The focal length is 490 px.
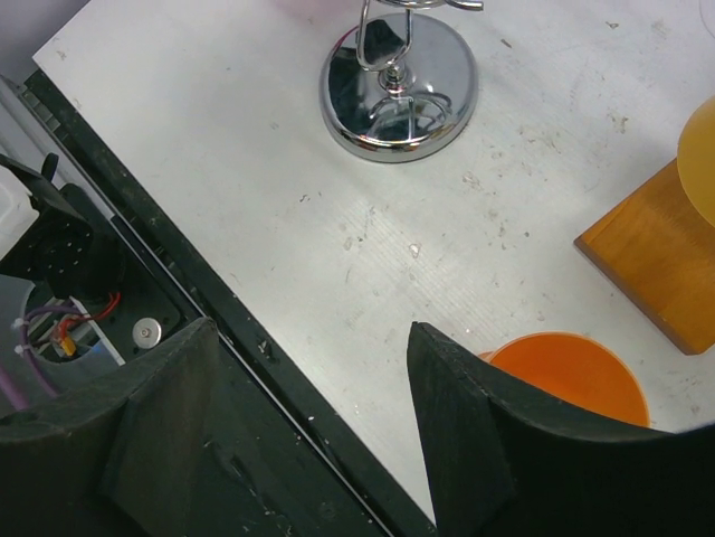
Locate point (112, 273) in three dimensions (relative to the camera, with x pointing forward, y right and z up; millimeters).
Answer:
(432, -227, -5)

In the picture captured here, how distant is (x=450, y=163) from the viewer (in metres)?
0.446

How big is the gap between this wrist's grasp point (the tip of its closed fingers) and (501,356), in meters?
0.137

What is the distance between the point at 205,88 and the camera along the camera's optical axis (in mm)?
493

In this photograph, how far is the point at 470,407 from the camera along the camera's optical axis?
0.289ft

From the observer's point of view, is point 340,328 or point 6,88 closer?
point 340,328

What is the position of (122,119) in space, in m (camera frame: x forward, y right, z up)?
(0.498, -0.252, 0.160)

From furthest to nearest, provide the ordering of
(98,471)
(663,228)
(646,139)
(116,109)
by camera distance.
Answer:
(116,109), (646,139), (663,228), (98,471)

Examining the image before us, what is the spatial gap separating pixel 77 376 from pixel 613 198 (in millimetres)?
514

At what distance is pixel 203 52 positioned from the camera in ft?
1.643

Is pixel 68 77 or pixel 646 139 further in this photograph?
pixel 68 77

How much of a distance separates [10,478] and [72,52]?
2.025 feet

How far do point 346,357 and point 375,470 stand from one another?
0.096 meters

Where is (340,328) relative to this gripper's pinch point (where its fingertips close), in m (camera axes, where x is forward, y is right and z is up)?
(0.281, -0.001, -0.035)

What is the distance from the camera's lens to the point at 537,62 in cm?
45.4

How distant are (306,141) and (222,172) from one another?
89mm

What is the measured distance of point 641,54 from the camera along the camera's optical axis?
1.457 feet

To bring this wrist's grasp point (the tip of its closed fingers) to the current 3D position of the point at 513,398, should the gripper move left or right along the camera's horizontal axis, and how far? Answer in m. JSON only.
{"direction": "right", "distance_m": 0.042}

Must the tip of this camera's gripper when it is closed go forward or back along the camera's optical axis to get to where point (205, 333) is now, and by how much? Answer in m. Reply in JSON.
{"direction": "back", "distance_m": 0.020}

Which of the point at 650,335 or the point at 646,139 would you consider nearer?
the point at 650,335

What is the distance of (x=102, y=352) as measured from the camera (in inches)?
17.67

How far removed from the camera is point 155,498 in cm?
8.9

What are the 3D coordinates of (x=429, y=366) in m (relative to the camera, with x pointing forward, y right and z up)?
(0.118, 0.017, -0.023)

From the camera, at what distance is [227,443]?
420 mm

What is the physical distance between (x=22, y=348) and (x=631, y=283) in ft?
1.797

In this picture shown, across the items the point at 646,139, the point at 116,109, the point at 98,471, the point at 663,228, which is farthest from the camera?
the point at 116,109

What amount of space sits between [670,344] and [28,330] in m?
0.576
